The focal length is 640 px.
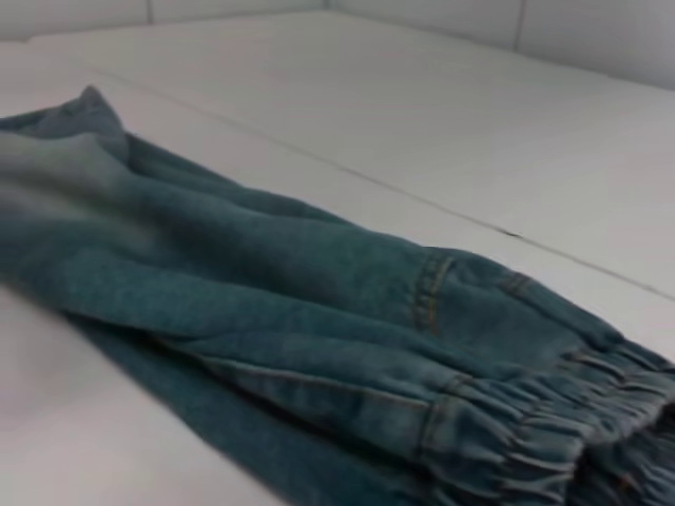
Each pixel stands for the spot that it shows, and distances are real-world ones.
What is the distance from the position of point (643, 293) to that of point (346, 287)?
204 millimetres

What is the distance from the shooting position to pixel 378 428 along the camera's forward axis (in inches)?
9.63

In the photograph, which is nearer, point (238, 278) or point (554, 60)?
point (238, 278)

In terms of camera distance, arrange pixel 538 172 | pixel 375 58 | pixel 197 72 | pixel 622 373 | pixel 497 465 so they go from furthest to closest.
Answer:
pixel 375 58, pixel 197 72, pixel 538 172, pixel 622 373, pixel 497 465

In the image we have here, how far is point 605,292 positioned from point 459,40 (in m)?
0.785

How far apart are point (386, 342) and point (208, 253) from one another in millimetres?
103

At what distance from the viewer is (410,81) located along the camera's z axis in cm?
81.7

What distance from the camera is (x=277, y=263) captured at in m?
0.303

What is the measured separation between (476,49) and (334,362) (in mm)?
894

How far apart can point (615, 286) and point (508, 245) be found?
72mm

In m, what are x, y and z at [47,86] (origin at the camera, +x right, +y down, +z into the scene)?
(-0.302, -0.172, 0.658)

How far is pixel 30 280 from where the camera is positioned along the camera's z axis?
0.313m

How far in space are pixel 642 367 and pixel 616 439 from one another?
55 millimetres

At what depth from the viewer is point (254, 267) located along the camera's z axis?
0.308 meters

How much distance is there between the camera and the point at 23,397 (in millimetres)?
267

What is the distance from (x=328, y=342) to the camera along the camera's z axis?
27.3 centimetres

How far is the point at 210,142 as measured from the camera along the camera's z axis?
55.8 centimetres

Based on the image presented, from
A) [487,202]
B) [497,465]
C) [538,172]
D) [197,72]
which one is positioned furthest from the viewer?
[197,72]

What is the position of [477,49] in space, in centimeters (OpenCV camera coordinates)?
(21.5, -33.4, 104.1)

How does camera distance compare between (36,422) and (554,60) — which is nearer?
(36,422)

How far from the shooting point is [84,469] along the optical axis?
23.8cm

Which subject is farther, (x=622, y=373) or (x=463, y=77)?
(x=463, y=77)

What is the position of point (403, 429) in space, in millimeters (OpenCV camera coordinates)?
(22, 65, 240)
